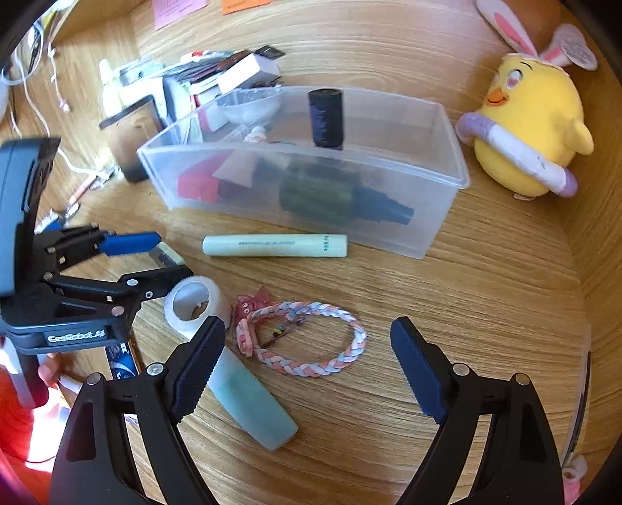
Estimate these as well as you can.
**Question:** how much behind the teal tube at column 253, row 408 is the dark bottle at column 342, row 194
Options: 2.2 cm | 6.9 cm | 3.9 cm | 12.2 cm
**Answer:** 3.9 cm

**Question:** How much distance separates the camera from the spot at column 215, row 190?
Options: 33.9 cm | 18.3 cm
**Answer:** 18.3 cm

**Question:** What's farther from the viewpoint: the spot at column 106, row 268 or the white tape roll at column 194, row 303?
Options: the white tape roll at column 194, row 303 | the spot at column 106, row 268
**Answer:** the spot at column 106, row 268

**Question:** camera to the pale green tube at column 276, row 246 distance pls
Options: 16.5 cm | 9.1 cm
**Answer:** 16.5 cm

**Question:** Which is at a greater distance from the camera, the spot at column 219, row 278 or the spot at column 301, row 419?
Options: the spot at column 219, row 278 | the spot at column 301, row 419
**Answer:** the spot at column 219, row 278

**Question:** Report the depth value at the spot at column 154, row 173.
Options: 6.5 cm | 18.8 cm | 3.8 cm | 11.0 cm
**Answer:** 18.8 cm

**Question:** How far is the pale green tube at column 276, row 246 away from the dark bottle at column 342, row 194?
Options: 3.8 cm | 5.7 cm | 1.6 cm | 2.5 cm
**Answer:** 5.7 cm

